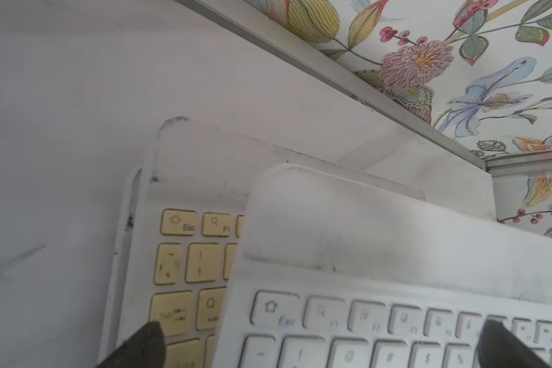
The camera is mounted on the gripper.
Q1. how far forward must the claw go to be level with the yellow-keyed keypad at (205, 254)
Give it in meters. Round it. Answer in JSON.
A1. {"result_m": 0.03}

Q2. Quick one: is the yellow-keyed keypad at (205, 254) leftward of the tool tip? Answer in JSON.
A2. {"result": true}

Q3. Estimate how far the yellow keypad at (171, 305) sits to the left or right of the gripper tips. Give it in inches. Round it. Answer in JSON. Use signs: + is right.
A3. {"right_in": -2}

